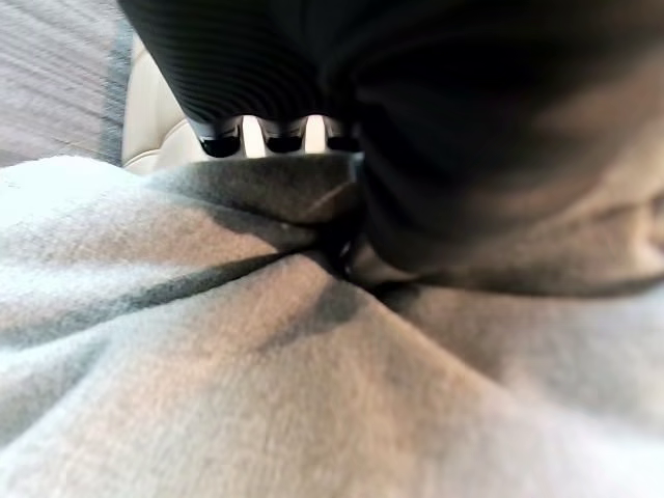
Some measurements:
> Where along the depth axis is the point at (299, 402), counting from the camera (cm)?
6.6cm
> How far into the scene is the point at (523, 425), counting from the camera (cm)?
6.4cm
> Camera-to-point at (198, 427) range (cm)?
6.2cm
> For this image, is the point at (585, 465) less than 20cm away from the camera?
Yes
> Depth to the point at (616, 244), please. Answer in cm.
7.1cm
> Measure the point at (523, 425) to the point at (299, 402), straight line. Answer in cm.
4.4cm
